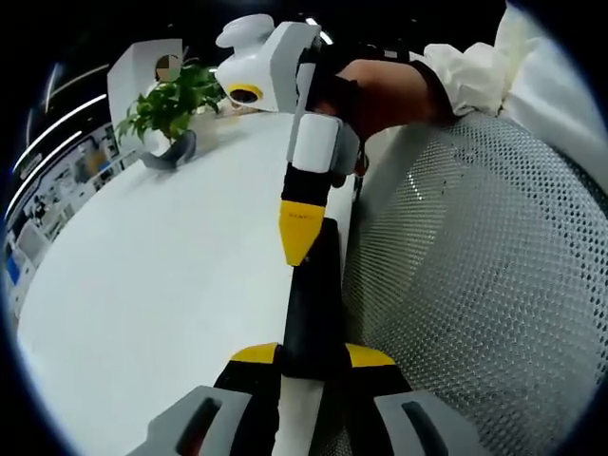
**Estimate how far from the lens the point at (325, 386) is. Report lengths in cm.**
10.5

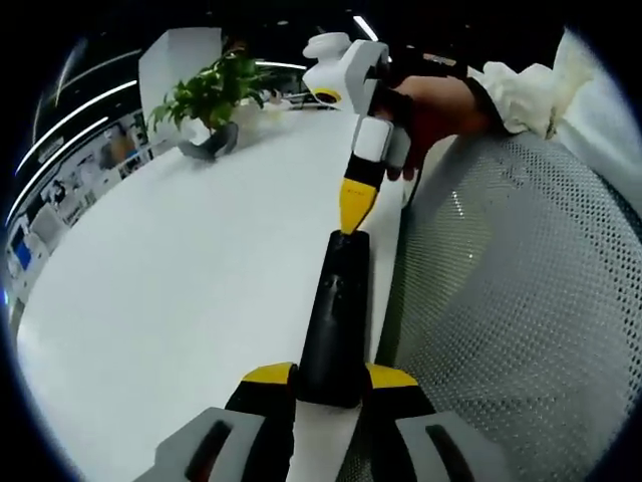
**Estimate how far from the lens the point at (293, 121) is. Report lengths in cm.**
79.4

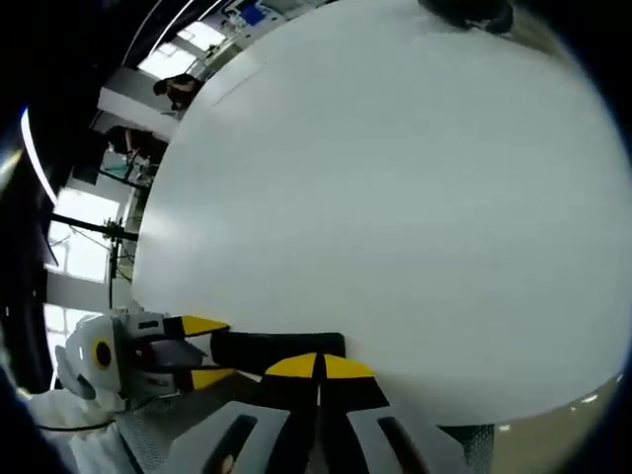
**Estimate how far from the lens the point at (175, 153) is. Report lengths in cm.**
52.5

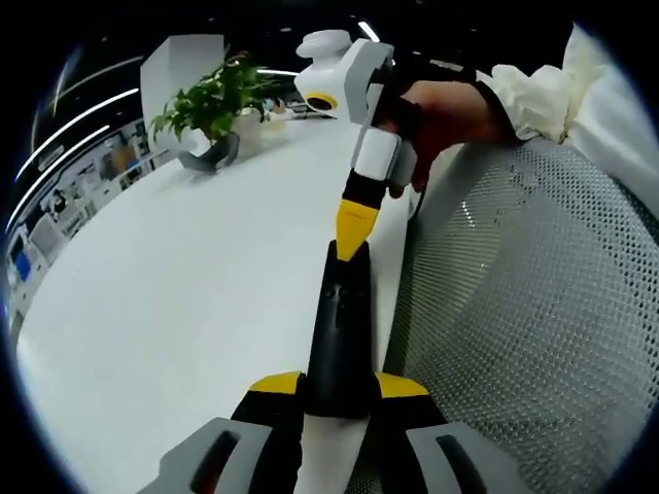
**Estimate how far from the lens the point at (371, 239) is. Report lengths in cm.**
22.7

